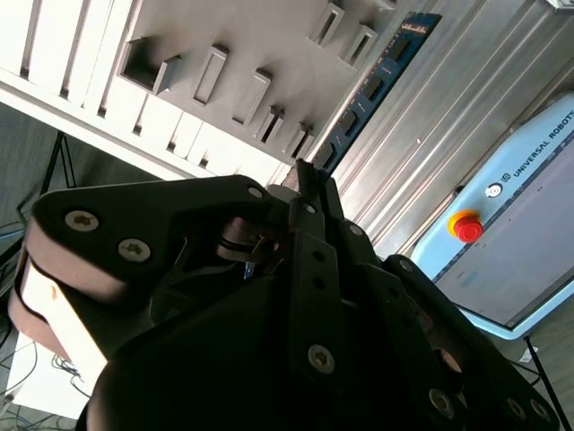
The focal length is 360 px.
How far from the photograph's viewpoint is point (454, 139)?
1.298 ft

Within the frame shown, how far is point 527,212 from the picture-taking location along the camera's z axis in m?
0.411

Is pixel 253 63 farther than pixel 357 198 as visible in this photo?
No

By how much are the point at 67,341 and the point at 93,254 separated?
0.070ft

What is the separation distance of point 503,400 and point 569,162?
0.403m

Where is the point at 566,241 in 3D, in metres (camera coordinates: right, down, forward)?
(0.348, 0.036, 0.436)

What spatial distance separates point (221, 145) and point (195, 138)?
3.0 cm

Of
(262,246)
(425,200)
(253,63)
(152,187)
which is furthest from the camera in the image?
(425,200)

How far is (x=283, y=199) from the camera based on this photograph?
0.137 m

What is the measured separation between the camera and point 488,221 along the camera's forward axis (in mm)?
415

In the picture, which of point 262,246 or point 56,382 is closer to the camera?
point 262,246

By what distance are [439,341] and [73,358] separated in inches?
3.78

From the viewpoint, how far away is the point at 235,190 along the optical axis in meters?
0.113

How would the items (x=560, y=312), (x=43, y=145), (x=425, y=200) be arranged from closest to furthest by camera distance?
1. (x=425, y=200)
2. (x=43, y=145)
3. (x=560, y=312)

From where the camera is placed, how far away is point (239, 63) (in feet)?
1.144

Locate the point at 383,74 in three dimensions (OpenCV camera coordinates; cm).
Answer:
(4.4, -6.3, 16.1)

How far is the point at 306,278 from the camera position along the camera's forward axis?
0.088 meters

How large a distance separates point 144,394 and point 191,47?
1.150ft

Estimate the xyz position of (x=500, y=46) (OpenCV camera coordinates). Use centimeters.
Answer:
(21.2, -16.5, 34.8)

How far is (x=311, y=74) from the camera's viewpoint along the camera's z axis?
0.355 m

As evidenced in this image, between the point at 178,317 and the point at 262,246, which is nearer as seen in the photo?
the point at 178,317

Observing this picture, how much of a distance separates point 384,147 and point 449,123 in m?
0.074

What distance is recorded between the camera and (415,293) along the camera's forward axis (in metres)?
0.115
